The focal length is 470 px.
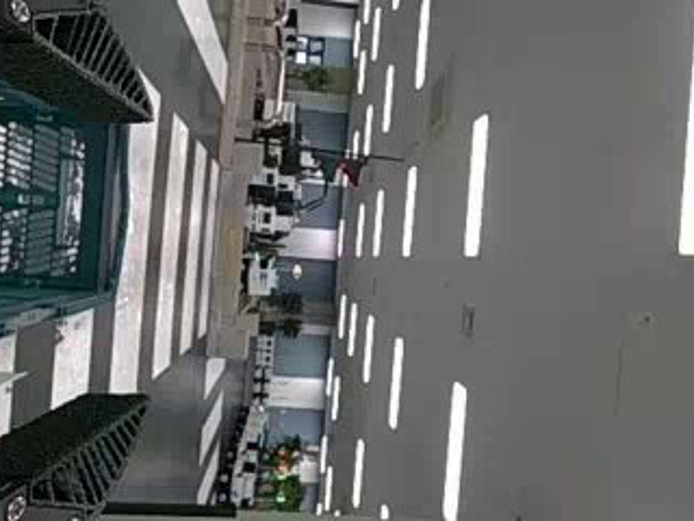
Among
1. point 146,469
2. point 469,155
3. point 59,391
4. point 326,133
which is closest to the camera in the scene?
point 59,391

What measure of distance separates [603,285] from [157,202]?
3.079 meters

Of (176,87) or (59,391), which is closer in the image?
(59,391)

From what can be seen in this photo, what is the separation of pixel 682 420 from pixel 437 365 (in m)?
3.139

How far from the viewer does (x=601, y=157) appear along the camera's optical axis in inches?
101.61

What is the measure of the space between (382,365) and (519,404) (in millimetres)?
4515

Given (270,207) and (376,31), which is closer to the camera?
(270,207)

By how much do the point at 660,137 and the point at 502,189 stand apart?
165.0 cm

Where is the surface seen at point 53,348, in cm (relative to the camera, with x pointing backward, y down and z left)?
(-215.3, 41.6, 138.9)

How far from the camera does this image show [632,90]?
2381mm

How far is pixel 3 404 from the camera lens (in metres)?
1.781

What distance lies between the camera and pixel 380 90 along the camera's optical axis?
988.7 centimetres

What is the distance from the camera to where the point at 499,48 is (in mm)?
4086

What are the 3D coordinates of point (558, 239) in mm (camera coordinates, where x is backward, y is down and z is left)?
(-2941, -127, -1297)

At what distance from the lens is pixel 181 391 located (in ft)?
16.214

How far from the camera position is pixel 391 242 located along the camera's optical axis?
7.846 meters

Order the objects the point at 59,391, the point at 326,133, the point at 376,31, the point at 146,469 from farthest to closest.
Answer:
the point at 326,133 → the point at 376,31 → the point at 146,469 → the point at 59,391

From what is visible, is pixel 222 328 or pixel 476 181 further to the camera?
pixel 222 328

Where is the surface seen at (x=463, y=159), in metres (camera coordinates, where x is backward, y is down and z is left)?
(-4.790, -1.020, -1.164)

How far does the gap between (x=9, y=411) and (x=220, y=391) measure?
645.0 centimetres

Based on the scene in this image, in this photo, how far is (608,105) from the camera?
2562mm

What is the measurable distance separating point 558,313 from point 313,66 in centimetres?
1381.3

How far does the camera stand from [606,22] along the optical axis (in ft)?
8.644
